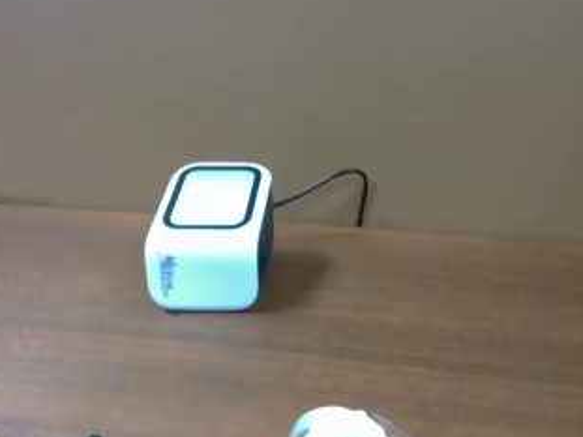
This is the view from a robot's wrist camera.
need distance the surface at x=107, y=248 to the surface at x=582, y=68 roughly 19.2 in
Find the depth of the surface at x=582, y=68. roughly 20.6 in
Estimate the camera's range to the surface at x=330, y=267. roughly 22.4 in
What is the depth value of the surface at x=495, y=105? roughly 22.1 in
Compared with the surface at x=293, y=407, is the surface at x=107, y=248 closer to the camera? no
